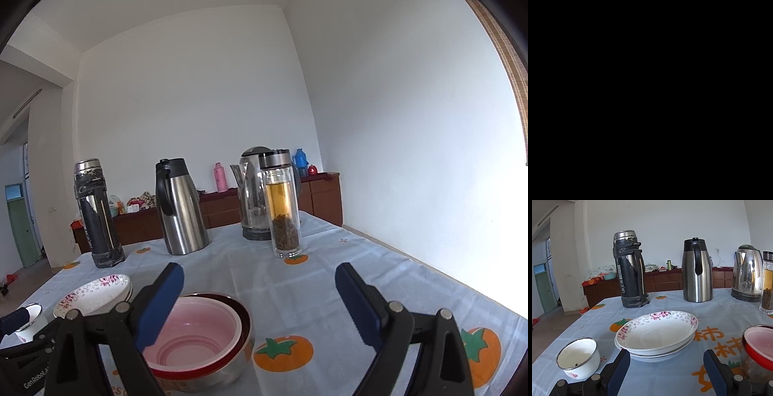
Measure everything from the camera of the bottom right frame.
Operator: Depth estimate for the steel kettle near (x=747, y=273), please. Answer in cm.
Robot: Approximately 42.9cm.
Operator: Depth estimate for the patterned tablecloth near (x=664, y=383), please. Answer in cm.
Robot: Approximately 17.4cm.
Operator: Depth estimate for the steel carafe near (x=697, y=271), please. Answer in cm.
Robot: Approximately 42.6cm.
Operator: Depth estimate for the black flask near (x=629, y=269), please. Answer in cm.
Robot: Approximately 50.1cm.
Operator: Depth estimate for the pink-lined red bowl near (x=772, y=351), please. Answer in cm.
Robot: Approximately 13.5cm.
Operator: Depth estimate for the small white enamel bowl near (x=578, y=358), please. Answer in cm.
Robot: Approximately 24.7cm.
